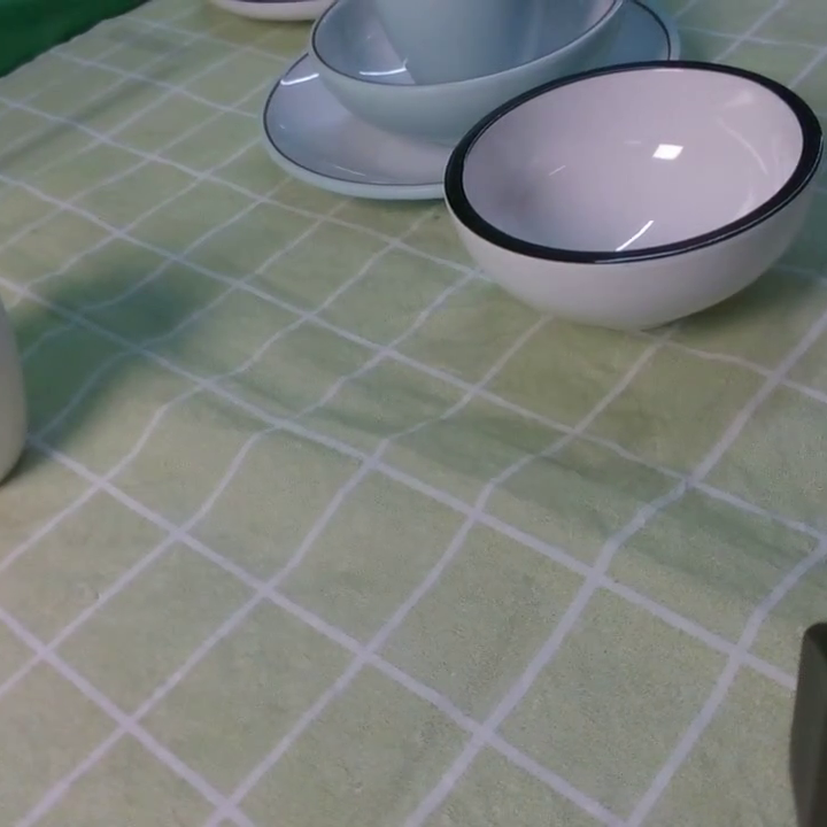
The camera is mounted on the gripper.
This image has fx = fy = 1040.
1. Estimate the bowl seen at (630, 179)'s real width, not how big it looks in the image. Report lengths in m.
About 0.110 m across.
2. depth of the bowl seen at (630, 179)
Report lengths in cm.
Roughly 35.2 cm from the viewpoint.
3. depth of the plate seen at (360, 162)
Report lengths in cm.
Roughly 42.7 cm.
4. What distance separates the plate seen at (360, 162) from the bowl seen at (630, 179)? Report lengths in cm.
Around 12.8 cm, point to point.
